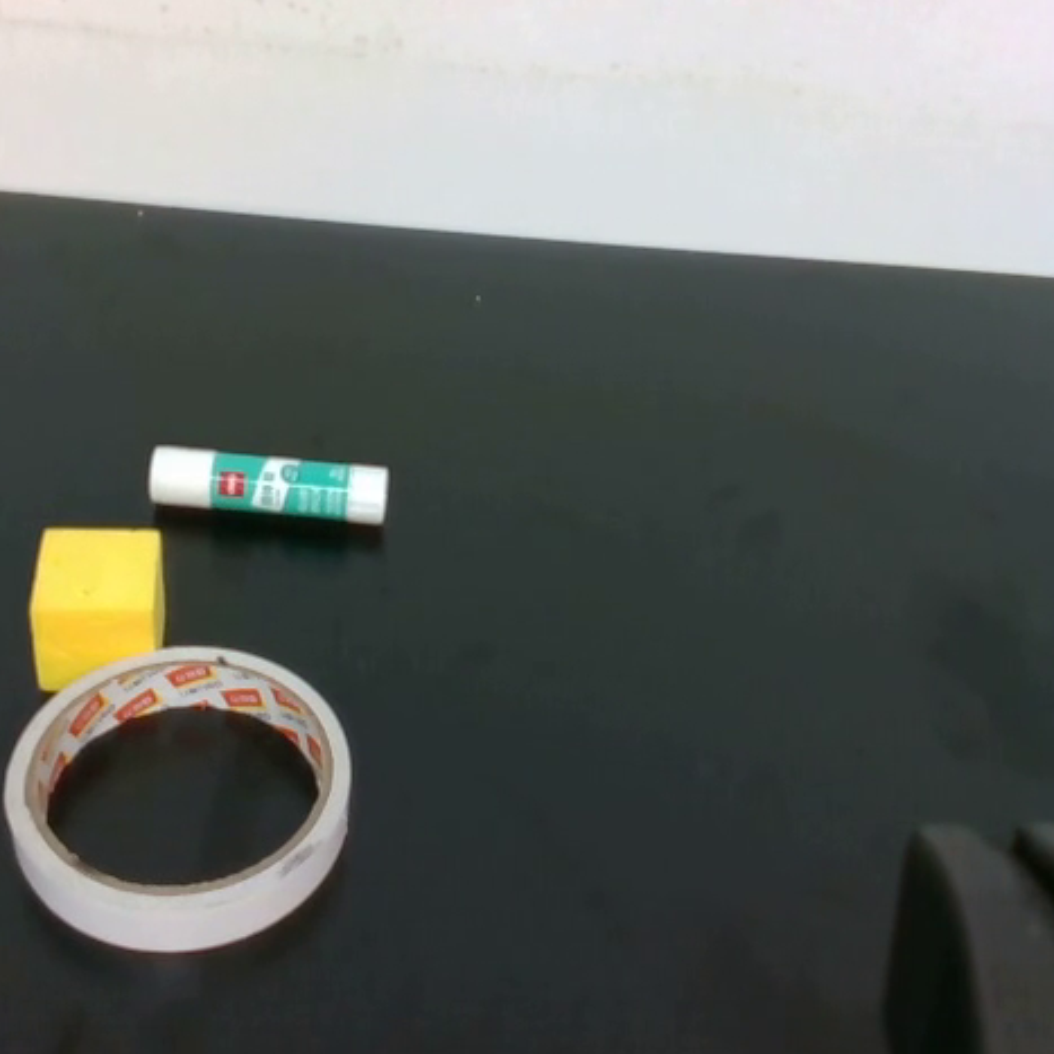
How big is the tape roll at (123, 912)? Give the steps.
True size: about 9.5 cm
Edge pixels: (5, 800), (348, 800)
Size in pixels = 348 - 5 = 343 px
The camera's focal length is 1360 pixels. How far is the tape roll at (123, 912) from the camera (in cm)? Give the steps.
Depth = focal length * true size / size in pixels = 1360 * 9.5 / 343 = 37.7 cm
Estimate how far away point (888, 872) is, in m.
0.419
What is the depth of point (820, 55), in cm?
64.7
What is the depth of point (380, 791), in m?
0.422
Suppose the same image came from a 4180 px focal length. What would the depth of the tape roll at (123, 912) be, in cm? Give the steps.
Depth = focal length * true size / size in pixels = 4180 * 9.5 / 343 = 115.8 cm
